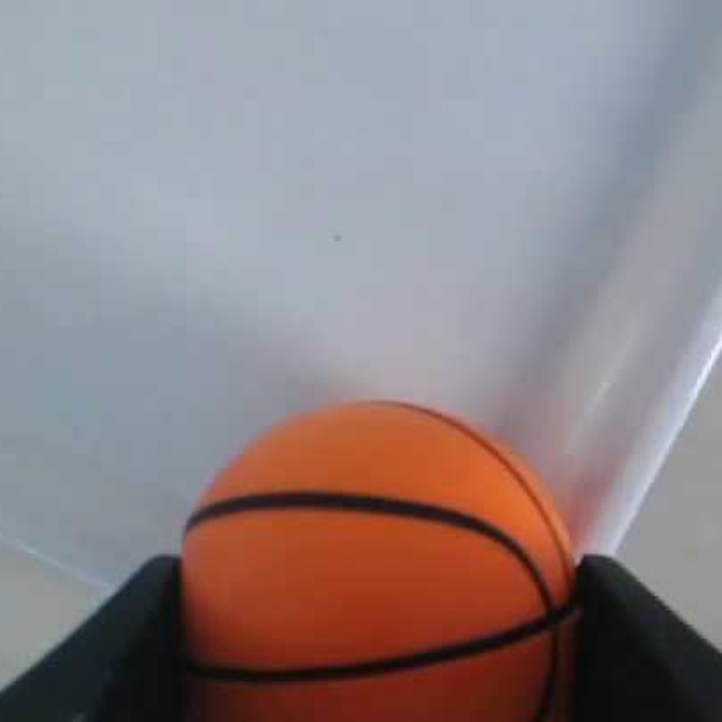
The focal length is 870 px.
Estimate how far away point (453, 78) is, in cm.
14.1
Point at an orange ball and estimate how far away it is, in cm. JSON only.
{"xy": [375, 621], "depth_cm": 9.8}
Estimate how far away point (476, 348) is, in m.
0.148
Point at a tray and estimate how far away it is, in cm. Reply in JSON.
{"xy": [259, 215], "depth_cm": 15.2}
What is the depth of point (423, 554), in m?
0.101
